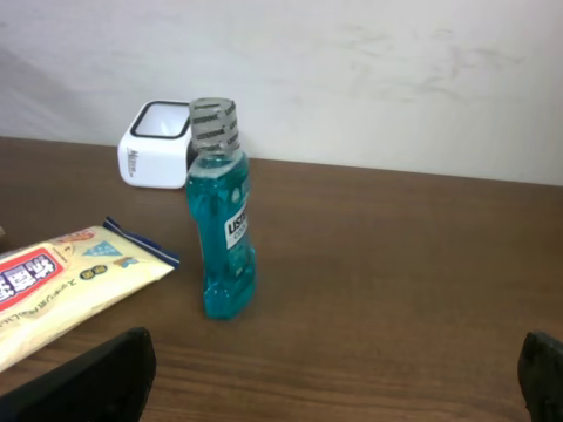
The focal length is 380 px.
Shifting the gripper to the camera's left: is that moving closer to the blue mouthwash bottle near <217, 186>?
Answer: yes
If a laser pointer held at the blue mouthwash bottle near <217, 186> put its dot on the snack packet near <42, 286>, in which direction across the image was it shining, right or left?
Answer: left
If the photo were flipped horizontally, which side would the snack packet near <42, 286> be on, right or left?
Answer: right
